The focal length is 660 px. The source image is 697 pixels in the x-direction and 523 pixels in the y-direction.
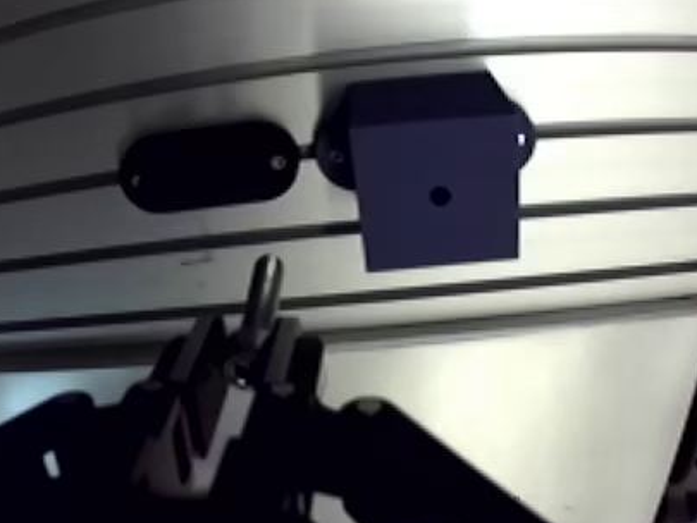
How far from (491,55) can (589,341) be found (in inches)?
7.88

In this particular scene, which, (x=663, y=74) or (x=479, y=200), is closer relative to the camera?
(x=479, y=200)

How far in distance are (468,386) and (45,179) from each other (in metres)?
0.306

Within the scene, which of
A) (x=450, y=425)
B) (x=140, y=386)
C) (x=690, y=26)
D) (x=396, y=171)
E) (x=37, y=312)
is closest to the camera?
(x=140, y=386)

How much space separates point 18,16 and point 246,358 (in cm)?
26.9

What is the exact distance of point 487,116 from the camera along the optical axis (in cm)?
27.7

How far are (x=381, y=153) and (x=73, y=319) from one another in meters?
0.267

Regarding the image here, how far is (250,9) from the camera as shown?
0.319 m

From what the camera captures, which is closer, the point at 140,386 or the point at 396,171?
the point at 140,386

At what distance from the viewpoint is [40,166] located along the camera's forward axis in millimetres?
365

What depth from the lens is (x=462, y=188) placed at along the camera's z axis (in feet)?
0.963

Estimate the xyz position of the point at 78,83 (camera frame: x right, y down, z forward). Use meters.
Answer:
(-0.152, -0.100, 0.339)

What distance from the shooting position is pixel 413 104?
299mm

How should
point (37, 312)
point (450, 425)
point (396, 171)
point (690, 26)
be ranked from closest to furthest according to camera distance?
point (396, 171), point (690, 26), point (37, 312), point (450, 425)

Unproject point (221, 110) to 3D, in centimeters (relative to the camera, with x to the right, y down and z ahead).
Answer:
(-6.9, -8.2, 34.9)

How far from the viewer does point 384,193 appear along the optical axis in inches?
11.64

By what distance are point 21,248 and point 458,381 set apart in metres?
0.305

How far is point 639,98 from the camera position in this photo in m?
0.337

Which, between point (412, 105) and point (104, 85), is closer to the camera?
point (412, 105)

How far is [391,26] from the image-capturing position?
0.322 metres

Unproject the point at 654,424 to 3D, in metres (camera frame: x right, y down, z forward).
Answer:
(0.233, 0.123, 0.453)

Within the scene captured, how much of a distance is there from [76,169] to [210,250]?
9.6 cm

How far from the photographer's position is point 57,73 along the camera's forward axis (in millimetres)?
335
